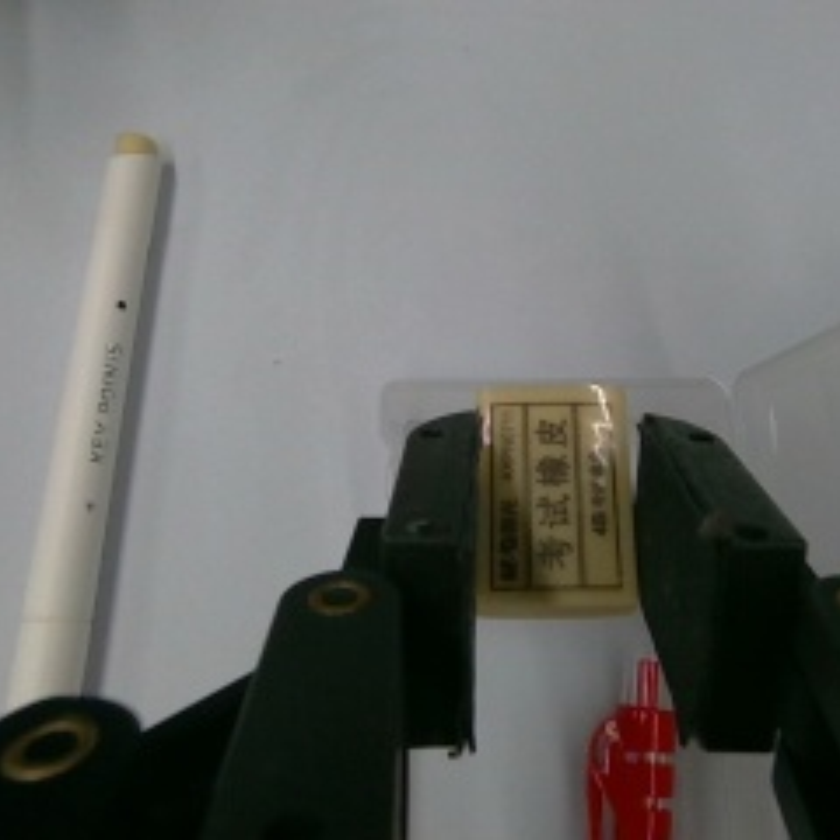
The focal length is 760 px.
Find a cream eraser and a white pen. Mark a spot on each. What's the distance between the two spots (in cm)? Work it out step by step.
Cream eraser: pixel (558, 558), depth: about 8.8 cm
White pen: pixel (47, 673), depth: about 14.9 cm
Difference across the image: about 10.1 cm
Depth difference = 14.9 - 8.8 = 6.1 cm
Distance = sqrt(difference across the image^2 + depth difference^2) = sqrt(10.1^2 + 6.1^2) = 11.8 cm
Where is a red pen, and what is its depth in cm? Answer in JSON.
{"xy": [635, 740], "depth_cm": 14.3}
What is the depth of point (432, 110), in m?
0.21
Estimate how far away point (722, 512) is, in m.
0.07
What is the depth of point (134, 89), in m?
0.21
